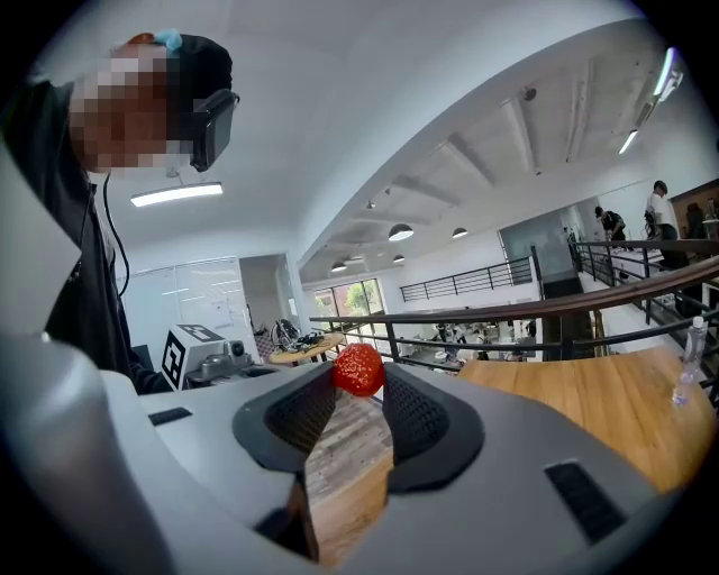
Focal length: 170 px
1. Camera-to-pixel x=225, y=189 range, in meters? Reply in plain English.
The depth is 2.11 m.
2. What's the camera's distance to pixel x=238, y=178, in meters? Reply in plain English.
Approximately 2.04 m.
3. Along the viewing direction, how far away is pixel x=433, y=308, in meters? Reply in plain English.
Maybe 6.46 m.
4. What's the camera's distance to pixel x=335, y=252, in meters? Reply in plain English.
5.92 m or so.
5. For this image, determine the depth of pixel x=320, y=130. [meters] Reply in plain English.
Depth: 1.69 m.
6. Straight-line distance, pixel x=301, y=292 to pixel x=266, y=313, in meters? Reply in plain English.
2.62 m
